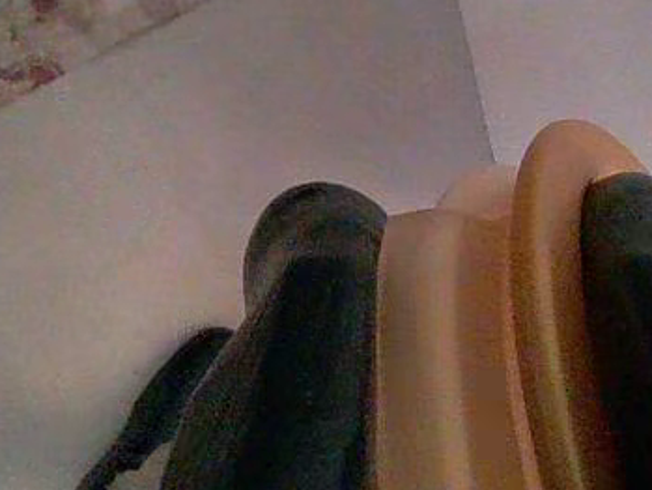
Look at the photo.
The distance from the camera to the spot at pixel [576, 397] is 0.066 metres.
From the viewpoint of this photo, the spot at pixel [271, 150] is 0.623 metres away.
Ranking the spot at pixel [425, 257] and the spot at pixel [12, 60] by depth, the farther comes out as the spot at pixel [12, 60].
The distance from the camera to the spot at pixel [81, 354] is 0.633 metres.
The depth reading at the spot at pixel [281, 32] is 0.609 metres.
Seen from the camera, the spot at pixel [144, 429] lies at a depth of 0.624 metres.
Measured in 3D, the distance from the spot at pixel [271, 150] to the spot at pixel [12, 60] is 0.203 metres.
